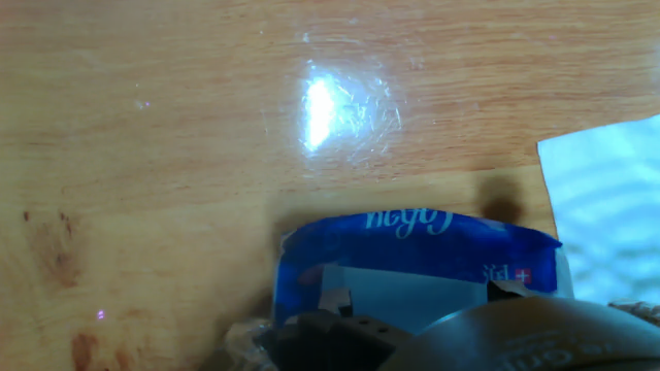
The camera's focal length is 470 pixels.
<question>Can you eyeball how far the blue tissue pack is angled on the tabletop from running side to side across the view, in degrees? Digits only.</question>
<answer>4</answer>
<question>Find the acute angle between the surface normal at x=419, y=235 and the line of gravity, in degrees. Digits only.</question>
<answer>13</answer>
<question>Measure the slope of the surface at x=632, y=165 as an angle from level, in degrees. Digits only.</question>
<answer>1</answer>
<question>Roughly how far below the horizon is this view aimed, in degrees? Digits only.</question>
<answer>88</answer>
